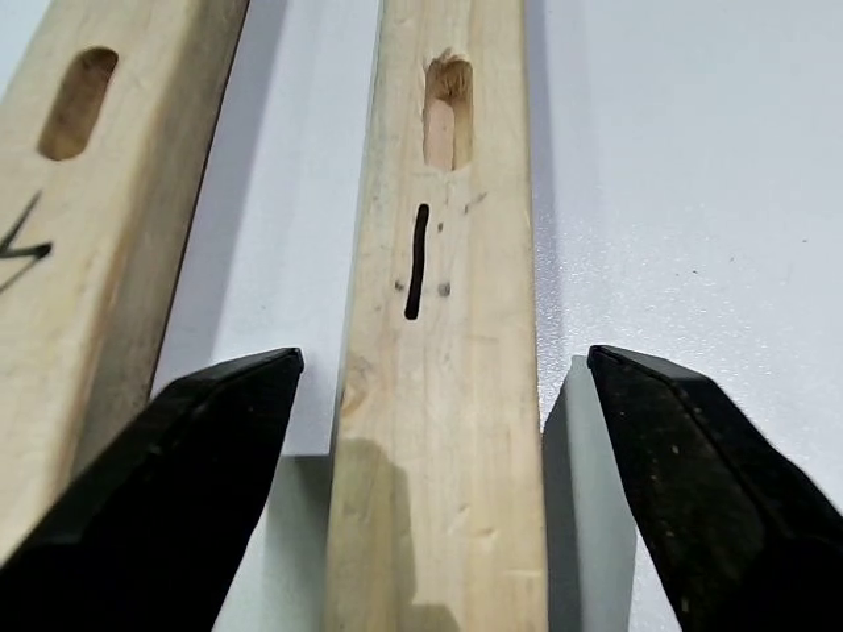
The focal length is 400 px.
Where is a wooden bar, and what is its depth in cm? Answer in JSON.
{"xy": [437, 527], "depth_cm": 7.2}
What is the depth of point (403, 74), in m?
0.10
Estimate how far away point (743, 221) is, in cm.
11.6
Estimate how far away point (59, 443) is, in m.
0.08
